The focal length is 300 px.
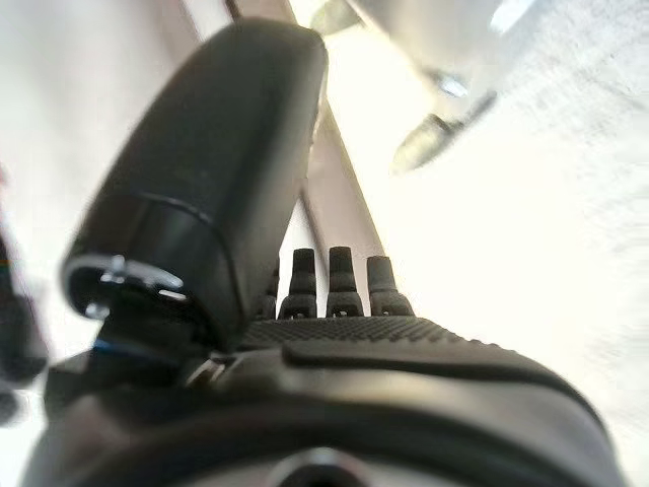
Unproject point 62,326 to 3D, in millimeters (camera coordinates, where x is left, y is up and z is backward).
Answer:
(266, -95, -347)

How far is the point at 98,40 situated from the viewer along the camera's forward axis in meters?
0.340

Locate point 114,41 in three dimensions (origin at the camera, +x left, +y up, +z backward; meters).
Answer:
(0.206, 0.223, -0.342)

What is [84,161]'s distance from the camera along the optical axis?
0.345 metres

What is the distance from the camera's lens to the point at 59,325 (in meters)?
0.346

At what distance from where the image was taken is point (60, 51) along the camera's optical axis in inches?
13.38

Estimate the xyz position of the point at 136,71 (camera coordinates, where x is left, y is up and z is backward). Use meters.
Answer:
(0.181, 0.189, -0.344)

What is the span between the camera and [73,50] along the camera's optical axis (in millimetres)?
339

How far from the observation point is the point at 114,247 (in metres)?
0.048

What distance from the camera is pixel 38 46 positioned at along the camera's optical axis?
342 mm

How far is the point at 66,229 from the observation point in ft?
1.158

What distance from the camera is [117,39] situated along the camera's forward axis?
34.2cm

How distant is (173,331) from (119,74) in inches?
15.45
